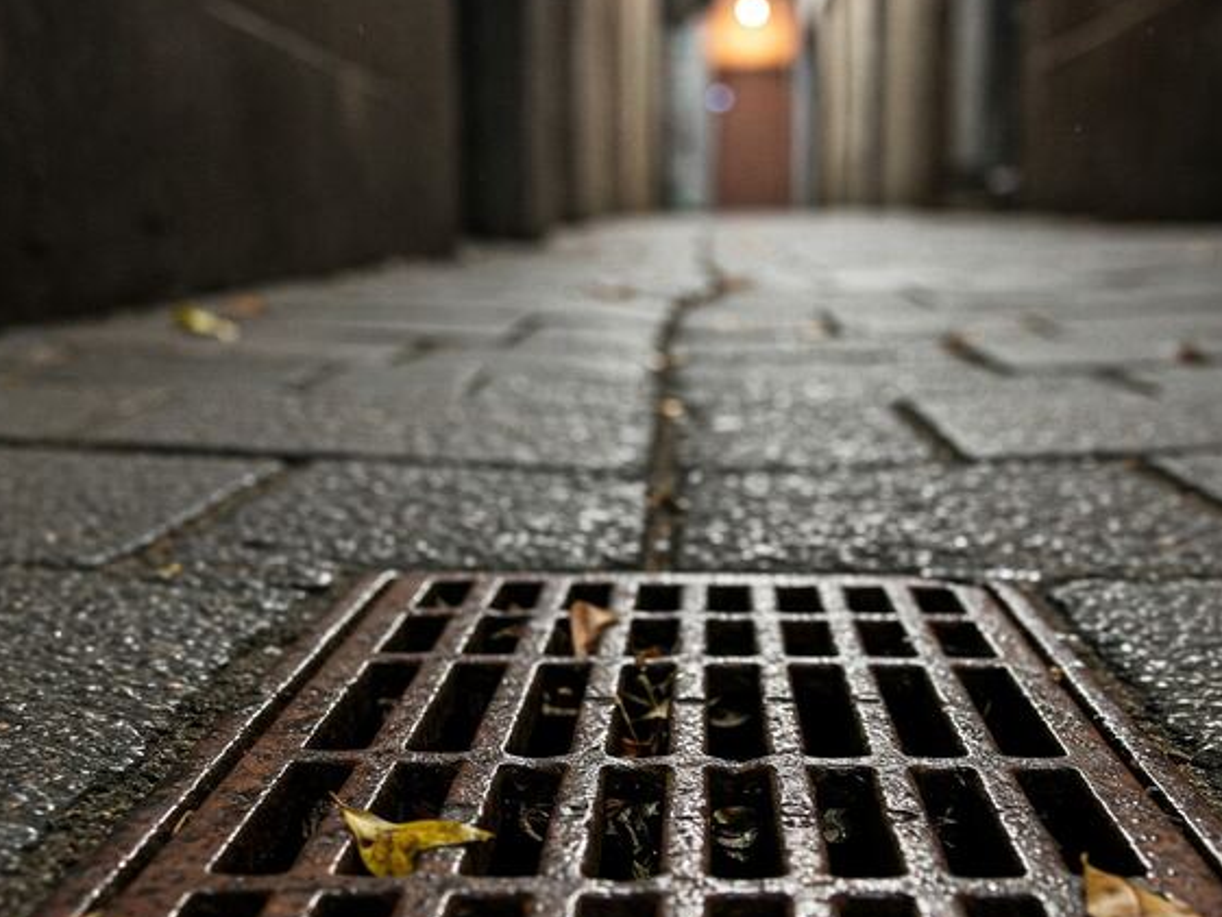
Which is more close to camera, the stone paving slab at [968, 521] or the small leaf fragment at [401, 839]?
The nearer one is the small leaf fragment.

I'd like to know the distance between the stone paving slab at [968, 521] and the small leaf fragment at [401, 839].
That's roughly 47.4 cm.

